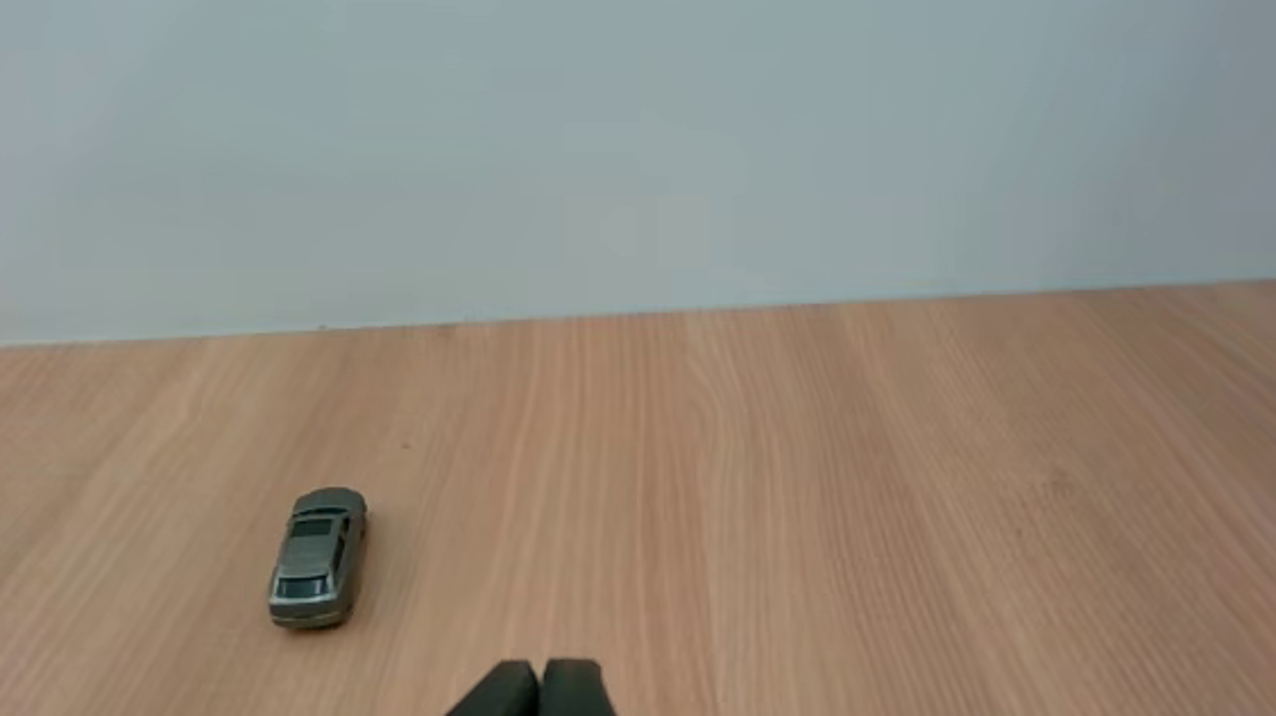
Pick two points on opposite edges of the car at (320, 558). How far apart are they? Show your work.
Actual span ≈ 2.8 cm
Opposite edges: (279, 552), (360, 565)
Span in the image = √((360 - 279)² + (565 - 552)²) = 82 px
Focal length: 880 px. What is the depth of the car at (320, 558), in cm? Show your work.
Depth = focal length × actual span / span in the image = 880 × 2.8 / 82 = 30.0 cm
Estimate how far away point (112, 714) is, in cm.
27.8
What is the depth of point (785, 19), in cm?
39.9
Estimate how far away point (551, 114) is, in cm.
42.4
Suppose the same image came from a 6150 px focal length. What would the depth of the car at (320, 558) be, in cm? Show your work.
Depth = focal length × actual span / span in the image = 6150 × 2.8 / 82 = 210.0 cm
